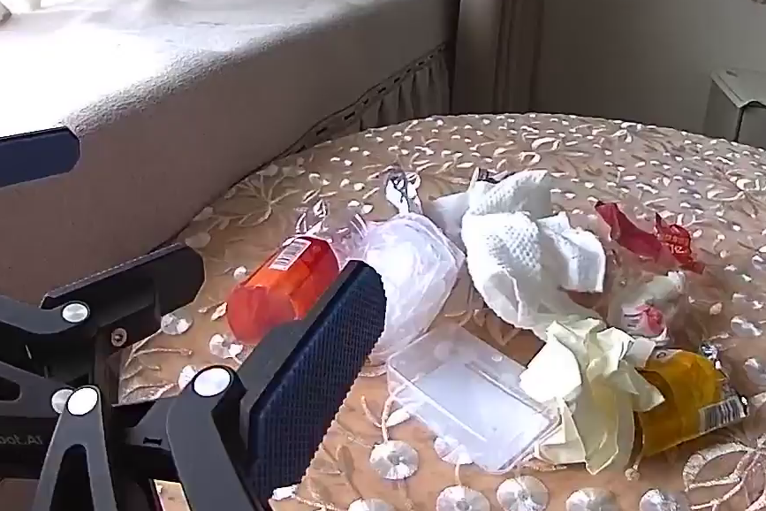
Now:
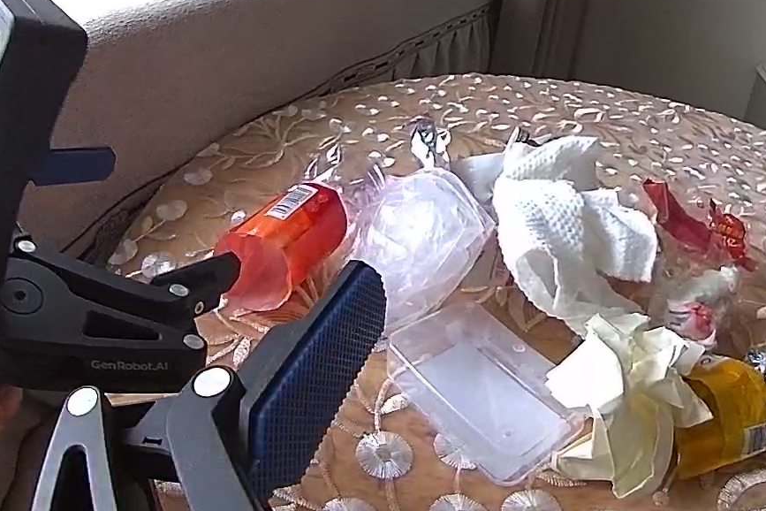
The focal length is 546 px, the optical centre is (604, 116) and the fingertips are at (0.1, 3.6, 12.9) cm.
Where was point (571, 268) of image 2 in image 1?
[531, 286]
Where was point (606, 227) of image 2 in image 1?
[560, 249]
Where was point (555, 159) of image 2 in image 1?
[512, 193]
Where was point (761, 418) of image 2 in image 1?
[713, 399]
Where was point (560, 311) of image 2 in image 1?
[525, 322]
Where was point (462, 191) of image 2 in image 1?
[434, 231]
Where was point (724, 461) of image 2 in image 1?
[684, 438]
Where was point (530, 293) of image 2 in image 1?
[498, 310]
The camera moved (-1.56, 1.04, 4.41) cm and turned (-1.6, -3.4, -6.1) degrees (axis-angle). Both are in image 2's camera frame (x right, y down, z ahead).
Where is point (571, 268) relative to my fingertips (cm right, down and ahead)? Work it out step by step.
Same point in image 1: (531, 286)
Lens distortion: too large to triangulate
Estimated depth ≈ 22.2 cm
Right of the camera ≈ -1.4 cm
Down from the camera ≈ 6.4 cm
From the fingertips = (right, down, depth) − fingertips = (-1.4, 6.4, 22.2) − (0.1, 3.6, 12.9) = (-1.5, 2.8, 9.3) cm
Would closing now pinch that exact spot? no
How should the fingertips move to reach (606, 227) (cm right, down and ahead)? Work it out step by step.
Same point in image 1: (560, 249)
Lens distortion: too large to triangulate
Estimated depth ≈ 26.2 cm
Right of the camera = (x − centre x) × depth ÷ focal length = (606 − 604) × 26.2 ÷ 546 = 0.1 cm
Down from the camera = (y − centre y) × depth ÷ focal length = (227 − 116) × 26.2 ÷ 546 = 5.3 cm
From the fingertips = (right, down, depth) − fingertips = (0.1, 5.3, 26.2) − (0.1, 3.6, 12.9) = (0.0, 1.7, 13.3) cm
Would closing now pinch that exact spot? no
